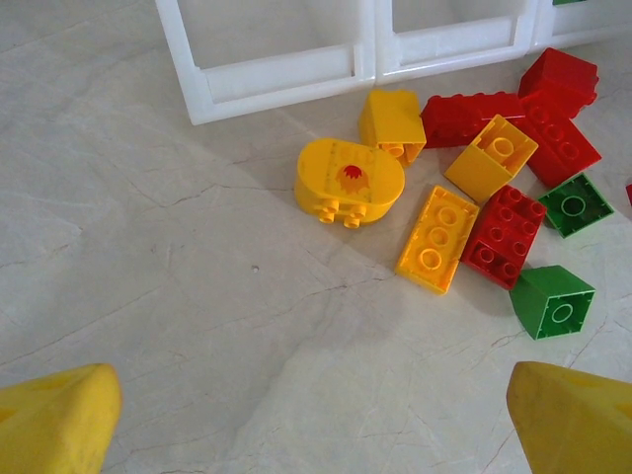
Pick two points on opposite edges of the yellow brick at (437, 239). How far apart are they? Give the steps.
Actual span: about 3.3 cm
Endpoints: (413, 228), (463, 251)
Span in pixels = sqrt((463 - 413)^2 + (251 - 228)^2) = 55 px
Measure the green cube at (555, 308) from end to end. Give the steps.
Actual span: about 4.1 cm
Endpoints: (547, 266), (560, 335)
Span in pixels = sqrt((560 - 547)^2 + (335 - 266)^2) = 70 px
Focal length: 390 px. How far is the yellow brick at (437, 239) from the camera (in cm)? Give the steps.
Depth = focal length * actual span / span in pixels = 390 * 3.3 / 55 = 23.4 cm
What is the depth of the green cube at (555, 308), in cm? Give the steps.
Depth = focal length * actual span / span in pixels = 390 * 4.1 / 70 = 22.8 cm
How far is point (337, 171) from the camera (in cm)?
22.3
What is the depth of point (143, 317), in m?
0.214
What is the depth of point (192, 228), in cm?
23.5
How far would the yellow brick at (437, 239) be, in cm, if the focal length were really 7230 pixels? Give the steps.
Depth = focal length * actual span / span in pixels = 7230 * 3.3 / 55 = 433.8 cm
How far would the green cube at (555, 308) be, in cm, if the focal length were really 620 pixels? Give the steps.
Depth = focal length * actual span / span in pixels = 620 * 4.1 / 70 = 36.3 cm
